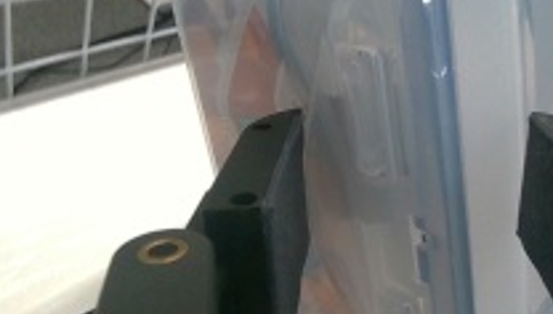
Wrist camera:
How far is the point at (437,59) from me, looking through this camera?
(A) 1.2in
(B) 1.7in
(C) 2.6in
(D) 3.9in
D
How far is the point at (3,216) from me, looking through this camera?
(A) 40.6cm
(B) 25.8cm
A
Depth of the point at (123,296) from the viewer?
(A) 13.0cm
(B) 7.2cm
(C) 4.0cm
B
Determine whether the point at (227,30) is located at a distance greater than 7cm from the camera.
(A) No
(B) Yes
B
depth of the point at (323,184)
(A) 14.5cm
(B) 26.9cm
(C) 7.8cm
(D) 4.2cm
A
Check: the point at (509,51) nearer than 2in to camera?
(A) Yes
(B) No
B
